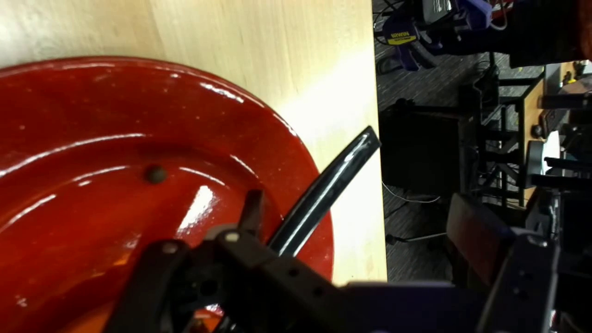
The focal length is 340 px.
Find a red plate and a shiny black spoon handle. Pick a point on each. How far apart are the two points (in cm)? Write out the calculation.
Red plate: at (139, 107), depth ≈ 14.5 cm
Shiny black spoon handle: at (324, 198), depth ≈ 16.1 cm
Offset across the image ≈ 9.0 cm
Depth offset = 16.1 - 14.5 = 1.6 cm
Distance = sqrt(offset across the image^2 + depth offset^2) = sqrt(9.0^2 + 1.6^2) = 9.1 cm
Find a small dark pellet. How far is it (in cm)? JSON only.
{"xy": [155, 174], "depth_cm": 16.9}
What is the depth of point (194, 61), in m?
0.178
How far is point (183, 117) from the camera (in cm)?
16.0
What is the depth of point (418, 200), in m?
2.517
